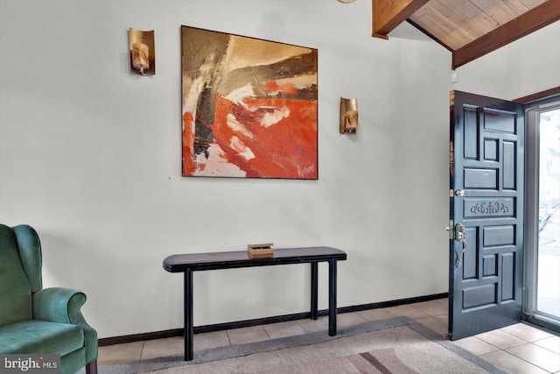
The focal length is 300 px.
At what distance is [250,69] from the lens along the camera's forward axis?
282 centimetres

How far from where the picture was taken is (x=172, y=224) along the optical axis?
2598 millimetres

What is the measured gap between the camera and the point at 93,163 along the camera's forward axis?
2416 mm

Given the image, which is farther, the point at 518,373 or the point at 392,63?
the point at 392,63

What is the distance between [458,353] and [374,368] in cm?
74

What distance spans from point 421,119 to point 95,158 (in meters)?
3.41

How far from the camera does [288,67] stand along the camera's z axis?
2.94 m

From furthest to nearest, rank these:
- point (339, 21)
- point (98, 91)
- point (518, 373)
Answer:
point (339, 21)
point (98, 91)
point (518, 373)

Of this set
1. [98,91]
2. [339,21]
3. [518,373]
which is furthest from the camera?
[339,21]

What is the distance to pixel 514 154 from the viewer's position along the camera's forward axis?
288 cm

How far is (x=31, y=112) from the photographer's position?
2283 mm

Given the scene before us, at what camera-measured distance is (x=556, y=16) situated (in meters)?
2.57

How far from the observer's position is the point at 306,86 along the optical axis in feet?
9.88

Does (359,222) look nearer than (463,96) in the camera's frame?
No

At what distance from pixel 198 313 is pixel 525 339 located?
2.85m

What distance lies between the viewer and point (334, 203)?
123 inches

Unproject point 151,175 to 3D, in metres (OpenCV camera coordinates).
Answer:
(-1.10, -0.10, 2.55)

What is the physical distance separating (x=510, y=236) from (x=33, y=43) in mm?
4450

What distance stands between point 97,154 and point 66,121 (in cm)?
33

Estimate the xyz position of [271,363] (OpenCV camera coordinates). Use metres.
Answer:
(-0.06, 1.28, 2.15)

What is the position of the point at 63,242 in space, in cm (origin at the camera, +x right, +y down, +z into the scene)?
(-171, 44, 235)

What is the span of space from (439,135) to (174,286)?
3.39m

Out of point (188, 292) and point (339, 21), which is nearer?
point (188, 292)
